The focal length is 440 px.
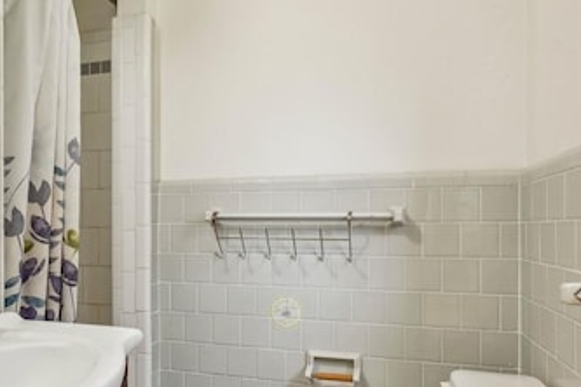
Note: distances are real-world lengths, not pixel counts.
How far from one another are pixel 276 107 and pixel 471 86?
0.65m

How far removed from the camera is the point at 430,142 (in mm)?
1510

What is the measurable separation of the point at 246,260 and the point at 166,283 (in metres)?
0.33

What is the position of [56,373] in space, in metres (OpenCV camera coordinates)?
(-0.41, 0.32, 0.72)

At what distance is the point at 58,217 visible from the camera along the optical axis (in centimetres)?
128

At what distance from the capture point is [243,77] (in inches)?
64.4

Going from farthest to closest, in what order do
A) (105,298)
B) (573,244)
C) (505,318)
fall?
(105,298)
(505,318)
(573,244)

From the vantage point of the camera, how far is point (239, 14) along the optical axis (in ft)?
5.42

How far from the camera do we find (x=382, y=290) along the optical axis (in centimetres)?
149

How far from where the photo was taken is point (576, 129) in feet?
3.64

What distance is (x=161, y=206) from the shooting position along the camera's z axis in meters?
1.67

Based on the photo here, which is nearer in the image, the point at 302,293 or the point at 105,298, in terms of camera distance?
the point at 302,293

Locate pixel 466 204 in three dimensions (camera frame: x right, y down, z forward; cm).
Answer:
(56, 4, 148)

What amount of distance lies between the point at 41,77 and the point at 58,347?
86cm

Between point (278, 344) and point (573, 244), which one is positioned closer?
point (573, 244)

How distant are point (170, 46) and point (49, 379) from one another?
132 cm

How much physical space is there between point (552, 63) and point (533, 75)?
152 millimetres

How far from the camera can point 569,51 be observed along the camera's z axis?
1165 mm

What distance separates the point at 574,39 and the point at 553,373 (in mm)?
829

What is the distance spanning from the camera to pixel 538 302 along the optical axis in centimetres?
130

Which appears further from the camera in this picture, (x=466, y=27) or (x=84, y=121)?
(x=84, y=121)

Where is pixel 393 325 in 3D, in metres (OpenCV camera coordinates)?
(0.34, 0.44, 1.48)

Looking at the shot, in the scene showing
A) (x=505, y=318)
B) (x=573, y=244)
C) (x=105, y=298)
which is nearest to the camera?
(x=573, y=244)
